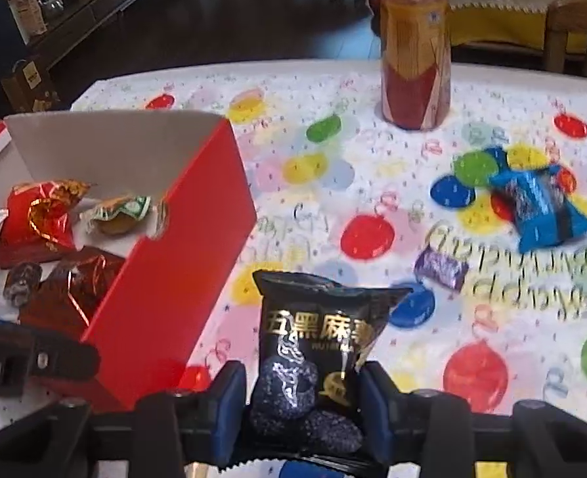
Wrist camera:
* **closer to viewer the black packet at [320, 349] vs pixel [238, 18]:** The black packet at [320, 349].
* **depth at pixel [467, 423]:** 80 millimeters.
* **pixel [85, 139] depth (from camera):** 424 millimeters.
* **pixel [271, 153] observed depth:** 489 millimeters.
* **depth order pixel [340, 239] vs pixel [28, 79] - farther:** Pixel [28, 79].
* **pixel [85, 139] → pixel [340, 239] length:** 252 millimeters.
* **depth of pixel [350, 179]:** 446 millimeters.
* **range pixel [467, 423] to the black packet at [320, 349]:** 59 millimeters.
